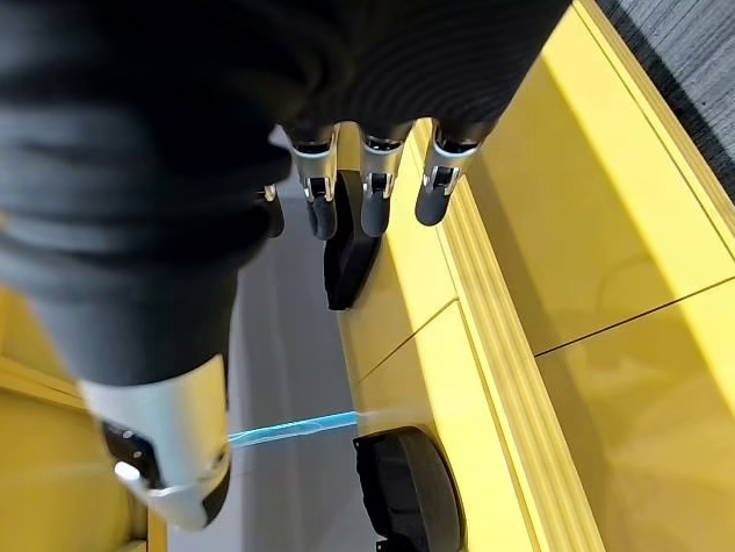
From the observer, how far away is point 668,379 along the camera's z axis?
43.2 cm

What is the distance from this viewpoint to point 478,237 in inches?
12.81

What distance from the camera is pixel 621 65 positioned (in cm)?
46.3

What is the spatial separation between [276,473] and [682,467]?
0.72 meters

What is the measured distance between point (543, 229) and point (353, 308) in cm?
31.3

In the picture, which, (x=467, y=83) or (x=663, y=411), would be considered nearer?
(x=467, y=83)

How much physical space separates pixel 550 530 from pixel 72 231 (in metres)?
0.30

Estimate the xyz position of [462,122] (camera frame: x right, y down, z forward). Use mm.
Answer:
(22, -36, 90)

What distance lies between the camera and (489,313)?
291mm

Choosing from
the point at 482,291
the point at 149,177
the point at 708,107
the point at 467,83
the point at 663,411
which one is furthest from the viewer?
the point at 708,107

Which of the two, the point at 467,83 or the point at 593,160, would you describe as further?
the point at 593,160

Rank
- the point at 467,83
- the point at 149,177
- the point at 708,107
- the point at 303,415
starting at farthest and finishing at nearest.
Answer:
the point at 303,415
the point at 708,107
the point at 467,83
the point at 149,177

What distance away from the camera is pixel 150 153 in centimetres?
4.5

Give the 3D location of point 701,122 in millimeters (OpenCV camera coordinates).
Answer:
(507, -232, 586)

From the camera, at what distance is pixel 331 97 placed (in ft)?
0.23

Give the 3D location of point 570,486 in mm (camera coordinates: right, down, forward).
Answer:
(140, 146, 253)

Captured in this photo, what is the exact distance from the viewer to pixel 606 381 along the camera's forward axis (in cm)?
49.5

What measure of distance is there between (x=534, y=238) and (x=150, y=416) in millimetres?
609

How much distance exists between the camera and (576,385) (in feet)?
1.75

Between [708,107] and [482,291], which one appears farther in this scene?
[708,107]

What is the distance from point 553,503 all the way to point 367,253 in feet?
1.14

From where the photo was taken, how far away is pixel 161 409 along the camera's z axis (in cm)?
6.0

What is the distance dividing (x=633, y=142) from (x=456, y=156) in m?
0.46
